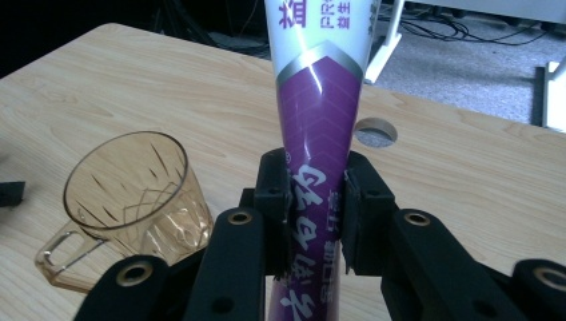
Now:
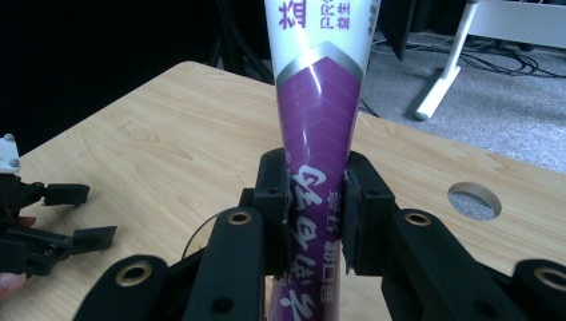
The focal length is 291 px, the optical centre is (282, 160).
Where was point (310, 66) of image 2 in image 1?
moved
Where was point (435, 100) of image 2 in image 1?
[379, 66]
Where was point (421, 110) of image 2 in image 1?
[365, 76]
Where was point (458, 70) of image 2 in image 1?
[399, 37]
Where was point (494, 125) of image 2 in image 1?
[430, 87]
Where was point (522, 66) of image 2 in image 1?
[455, 32]
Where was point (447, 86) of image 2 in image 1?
[390, 52]
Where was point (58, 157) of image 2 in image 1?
out of view
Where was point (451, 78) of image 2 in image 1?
[393, 45]
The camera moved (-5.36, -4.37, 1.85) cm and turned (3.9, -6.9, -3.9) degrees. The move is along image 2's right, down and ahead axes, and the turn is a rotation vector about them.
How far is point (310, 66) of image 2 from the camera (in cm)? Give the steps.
Same point in image 1: it moved, so can't triangulate
Depth by eye ≈ 7.9 cm
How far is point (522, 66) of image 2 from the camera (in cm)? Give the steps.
Same point in image 1: (455, 32)
Lens distortion: small
Without the rotation = (455, 32) rotated by (-3.9, 6.9, 3.9) degrees = (509, 59)
Disparity in x = 509 - 522 = -13 px
Pixels from centre = 509 - 282 = 227 px
Depth = (focal length × move right - pixels from centre × move ahead) / disparity = (291 × (-5.36) - 227 × 1.85) / (-13) = (-1559.76 - 419.95) / (-13) = -1979.71 / (-13) = 152.3 cm
